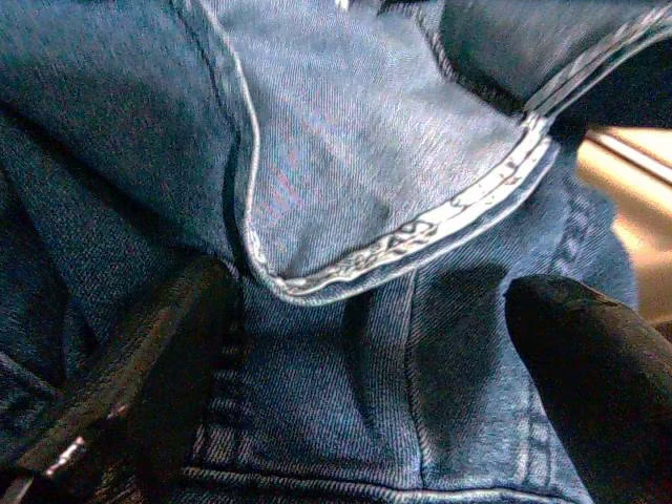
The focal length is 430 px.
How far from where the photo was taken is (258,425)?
88 mm

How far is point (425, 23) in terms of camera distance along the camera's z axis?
0.500 ft

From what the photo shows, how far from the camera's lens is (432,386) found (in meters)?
0.095

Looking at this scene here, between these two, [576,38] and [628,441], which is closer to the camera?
[628,441]

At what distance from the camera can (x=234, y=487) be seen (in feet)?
0.275

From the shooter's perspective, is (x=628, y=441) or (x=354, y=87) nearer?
(x=628, y=441)

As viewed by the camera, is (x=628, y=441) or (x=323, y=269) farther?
(x=323, y=269)

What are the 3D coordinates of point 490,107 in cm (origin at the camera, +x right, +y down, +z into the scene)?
(5.1, -4.5, 13.8)

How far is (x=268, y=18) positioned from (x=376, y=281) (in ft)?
0.248

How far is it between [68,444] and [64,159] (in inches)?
2.47

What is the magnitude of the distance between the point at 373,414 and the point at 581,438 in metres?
0.039

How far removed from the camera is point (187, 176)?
0.299 feet

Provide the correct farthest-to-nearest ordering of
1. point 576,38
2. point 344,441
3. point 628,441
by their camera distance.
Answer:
1. point 576,38
2. point 344,441
3. point 628,441

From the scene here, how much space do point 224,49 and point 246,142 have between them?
0.020m

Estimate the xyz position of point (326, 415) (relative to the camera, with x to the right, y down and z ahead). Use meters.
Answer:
(-0.002, 0.035, 0.089)

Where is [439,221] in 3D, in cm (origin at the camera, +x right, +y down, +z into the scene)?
(2.6, -0.7, 10.7)

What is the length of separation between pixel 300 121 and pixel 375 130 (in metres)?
0.020

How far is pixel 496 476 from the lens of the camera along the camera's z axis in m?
0.094

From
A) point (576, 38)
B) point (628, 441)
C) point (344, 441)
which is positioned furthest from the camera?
point (576, 38)

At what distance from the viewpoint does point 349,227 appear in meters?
0.104

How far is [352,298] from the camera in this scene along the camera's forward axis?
101 mm

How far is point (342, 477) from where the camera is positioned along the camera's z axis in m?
0.086
